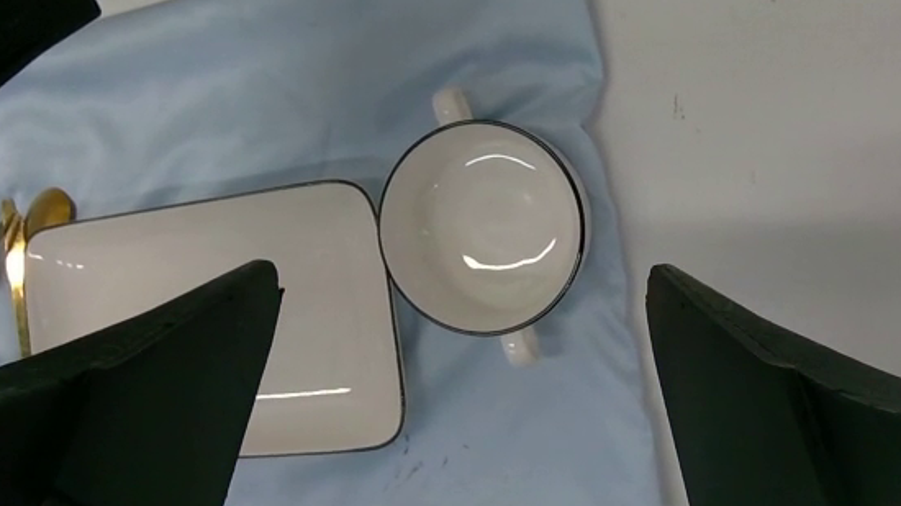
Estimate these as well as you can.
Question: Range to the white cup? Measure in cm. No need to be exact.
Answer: About 35 cm

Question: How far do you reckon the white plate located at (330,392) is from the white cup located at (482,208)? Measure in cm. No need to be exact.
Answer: About 14 cm

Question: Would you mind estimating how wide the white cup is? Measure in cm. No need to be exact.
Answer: About 11 cm

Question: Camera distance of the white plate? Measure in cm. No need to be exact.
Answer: About 37 cm

